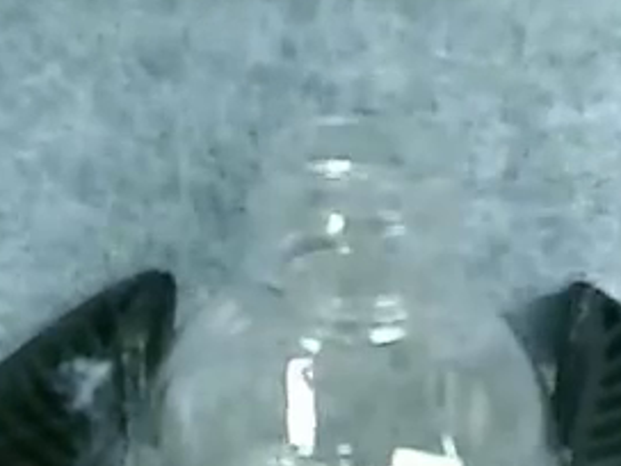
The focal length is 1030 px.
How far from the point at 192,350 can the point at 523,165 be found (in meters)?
0.042

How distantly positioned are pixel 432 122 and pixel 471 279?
18 millimetres

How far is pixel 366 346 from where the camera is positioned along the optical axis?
0.112 m

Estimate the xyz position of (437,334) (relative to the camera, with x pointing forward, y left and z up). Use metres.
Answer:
(0.113, -0.013, -0.011)

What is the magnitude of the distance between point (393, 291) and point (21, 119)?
44mm

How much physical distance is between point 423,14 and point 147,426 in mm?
53

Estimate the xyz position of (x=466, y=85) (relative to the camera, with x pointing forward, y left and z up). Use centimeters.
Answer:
(11.1, -1.7, 1.6)

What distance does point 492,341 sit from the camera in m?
0.114

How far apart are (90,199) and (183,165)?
0.037ft

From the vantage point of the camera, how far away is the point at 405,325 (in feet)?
0.368

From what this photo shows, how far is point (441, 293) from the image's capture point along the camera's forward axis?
0.113 meters

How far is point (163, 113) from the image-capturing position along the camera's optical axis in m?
0.110

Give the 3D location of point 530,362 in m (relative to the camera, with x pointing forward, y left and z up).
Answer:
(0.119, -0.025, -0.014)

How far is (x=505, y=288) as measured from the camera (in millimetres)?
119

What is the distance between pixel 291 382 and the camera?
4.40 inches

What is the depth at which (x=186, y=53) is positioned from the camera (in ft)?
0.351

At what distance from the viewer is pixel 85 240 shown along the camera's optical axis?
11.5 cm
